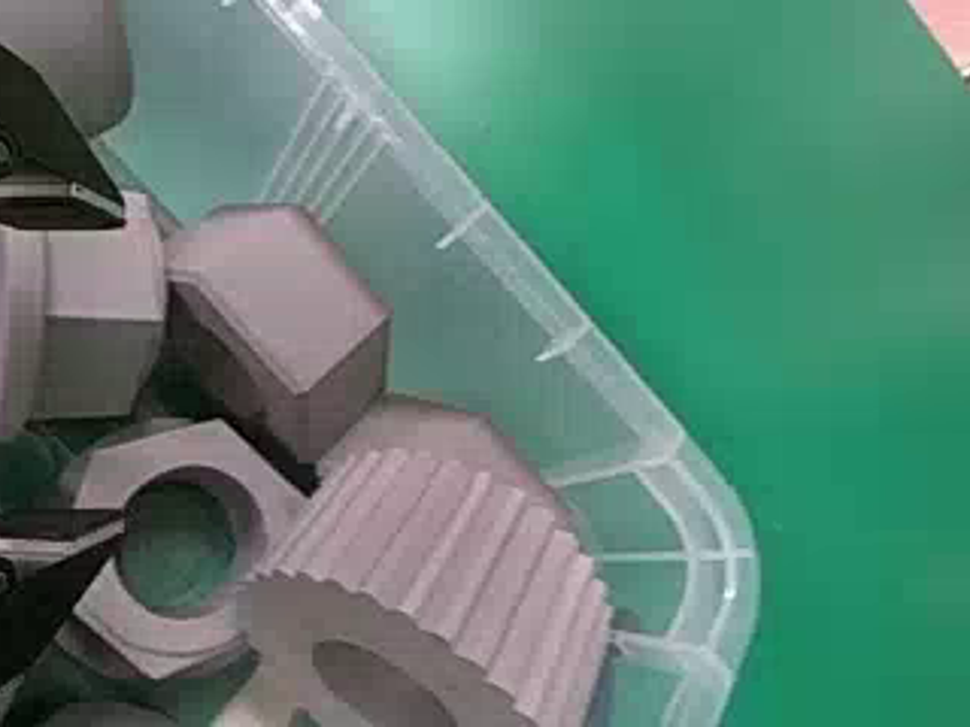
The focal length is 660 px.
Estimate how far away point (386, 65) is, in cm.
40.2
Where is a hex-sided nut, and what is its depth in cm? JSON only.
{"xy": [277, 319], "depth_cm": 21.1}
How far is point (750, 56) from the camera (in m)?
0.580
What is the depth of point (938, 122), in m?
0.700
